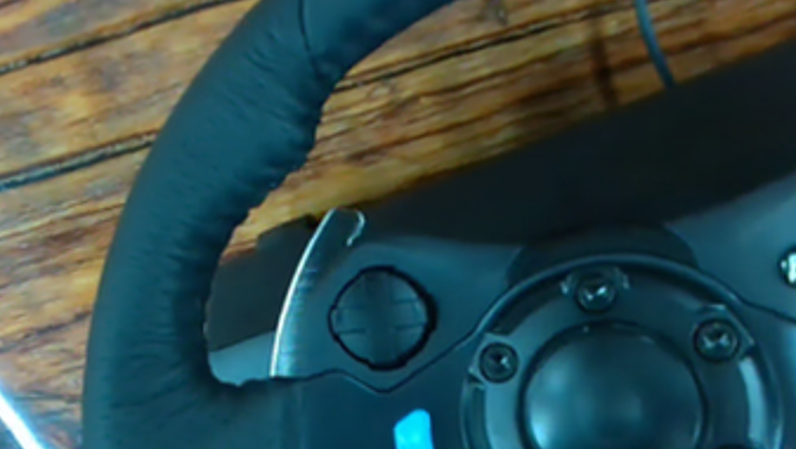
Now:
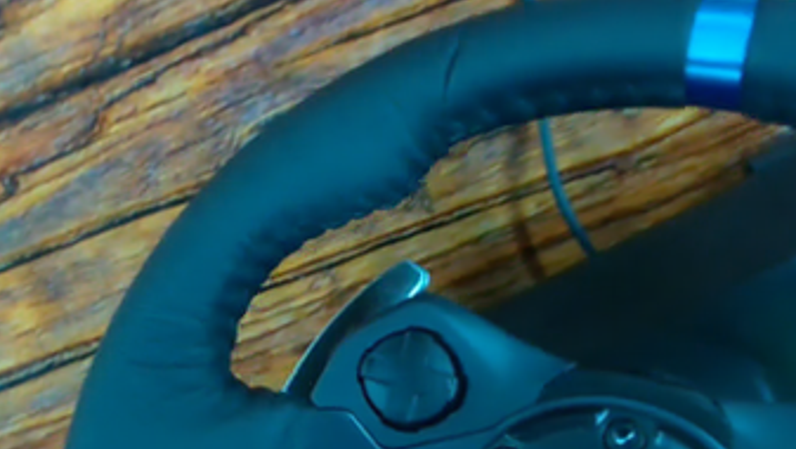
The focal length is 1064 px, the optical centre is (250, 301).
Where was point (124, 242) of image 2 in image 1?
[180, 35]
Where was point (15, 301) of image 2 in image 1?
[68, 89]
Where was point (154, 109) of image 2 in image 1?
out of view
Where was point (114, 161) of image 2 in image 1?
out of view
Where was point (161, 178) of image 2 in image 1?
out of view
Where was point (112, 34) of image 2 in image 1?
out of view
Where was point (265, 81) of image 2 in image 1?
out of view
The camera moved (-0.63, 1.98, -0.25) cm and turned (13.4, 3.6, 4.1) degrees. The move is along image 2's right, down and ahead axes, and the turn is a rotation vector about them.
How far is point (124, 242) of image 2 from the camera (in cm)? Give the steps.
Same point in image 1: (180, 35)
Lens distortion: small
With the camera's turn undone = (180, 35) rotated by (-13.4, -3.6, -4.1) degrees = (106, 296)
Parallax in y = 296 - 242 = 54 px
Pixels from centre = 296 - 301 = -5 px
Depth = (focal length * move down - pixels from centre * move ahead) / parallax = (1064 * 1.98 - (-5) * (-0.25)) / 54 = (2106.72 - 1.25) / 54 = 2105.47 / 54 = 39.0 cm
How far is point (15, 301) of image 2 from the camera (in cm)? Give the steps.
Same point in image 1: (68, 89)
Lens distortion: small
With the camera's turn undone = (68, 89) rotated by (-13.4, -3.6, -4.1) degrees = (-4, 355)
Parallax in y = 355 - 301 = 54 px
Pixels from centre = 355 - 301 = 54 px
Depth = (focal length * move down - pixels from centre * move ahead) / parallax = (1064 * 1.98 - 54 * (-0.25)) / 54 = (2106.72 - (-13.5)) / 54 = 2120.22 / 54 = 39.3 cm
